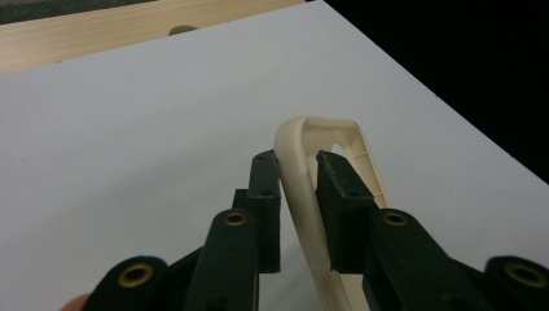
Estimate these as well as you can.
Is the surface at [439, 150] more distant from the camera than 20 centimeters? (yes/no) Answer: Yes.
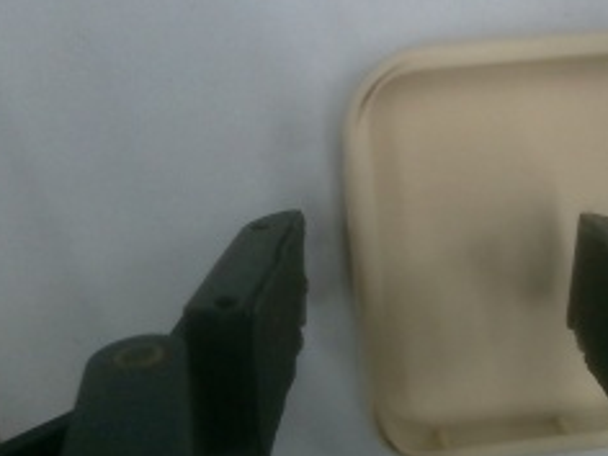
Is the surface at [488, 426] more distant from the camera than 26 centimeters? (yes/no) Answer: No.
